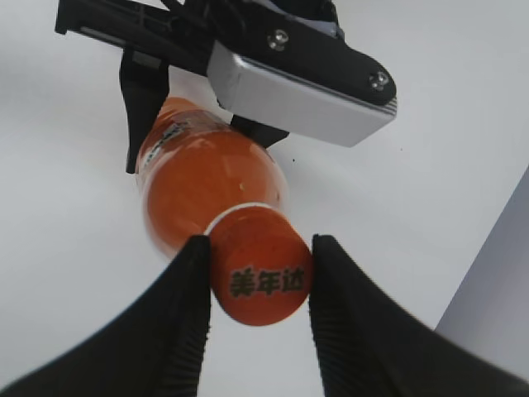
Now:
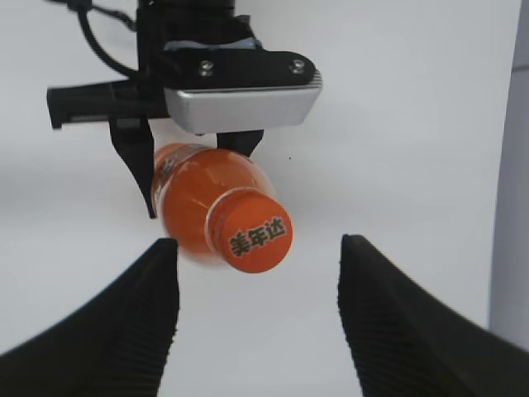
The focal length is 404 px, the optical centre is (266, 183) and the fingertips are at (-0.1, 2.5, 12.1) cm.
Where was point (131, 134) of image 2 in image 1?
[144, 74]
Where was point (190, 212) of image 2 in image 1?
[189, 203]
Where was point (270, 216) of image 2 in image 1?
[294, 262]
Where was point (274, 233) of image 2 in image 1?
[289, 285]
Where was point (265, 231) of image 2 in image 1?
[280, 280]
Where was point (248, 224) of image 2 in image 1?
[264, 262]
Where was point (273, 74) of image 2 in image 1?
[348, 79]
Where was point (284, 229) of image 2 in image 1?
[303, 284]
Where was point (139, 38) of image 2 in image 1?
out of view
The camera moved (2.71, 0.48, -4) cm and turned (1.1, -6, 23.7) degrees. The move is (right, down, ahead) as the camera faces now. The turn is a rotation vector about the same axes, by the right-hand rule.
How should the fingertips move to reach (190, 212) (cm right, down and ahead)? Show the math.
In image 1: (189, 203)
Lens distortion: small
Without the rotation = (189, 203) rotated by (-1.1, 6, -23.7) degrees = (247, 231)
Shift in x = 247 - 190 = 57 px
Pixels from centre = 247 - 266 = -19 px
Depth = (focal length * move right - pixels from centre * move ahead) / shift = (404 * 2.71 - (-19) * (-4)) / 57 = (1094.84 - 76) / 57 = 1018.84 / 57 = 17.9 cm
Right of the camera = (x - centre x) * depth / focal length = (190 - 266) * 17.9 / 404 = -3.4 cm
Down from the camera = (y - centre y) * depth / focal length = (212 - 183) * 17.9 / 404 = 1.3 cm
Offset = (right, down, depth) - fingertips = (-3.4, 1.3, 17.9) - (-0.1, 2.5, 12.1) = (-3.3, -1.2, 5.8) cm
Between the fingers? no
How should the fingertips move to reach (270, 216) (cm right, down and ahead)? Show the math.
In image 1: (294, 262)
Lens distortion: small
Without the rotation = (294, 262) rotated by (-1.1, 6, -23.7) degrees = (368, 244)
Shift in x = 368 - 270 = 98 px
Pixels from centre = 368 - 266 = 102 px
Depth = (focal length * move right - pixels from centre * move ahead) / shift = (404 * 2.71 - 102 * (-4)) / 98 = (1094.84 - (-408)) / 98 = 1502.84 / 98 = 15.3 cm
Right of the camera = (x - centre x) * depth / focal length = (270 - 266) * 15.3 / 404 = 0.2 cm
Down from the camera = (y - centre y) * depth / focal length = (216 - 183) * 15.3 / 404 = 1.2 cm
Offset = (right, down, depth) - fingertips = (0.2, 1.2, 15.3) - (-0.1, 2.5, 12.1) = (0.3, -1.3, 3.2) cm
Between the fingers? no
